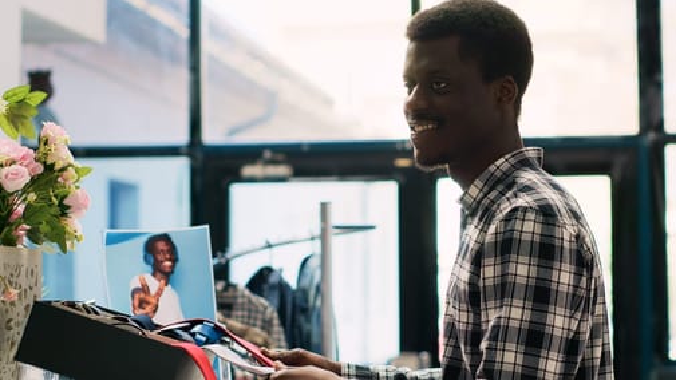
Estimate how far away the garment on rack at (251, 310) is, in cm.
569.3
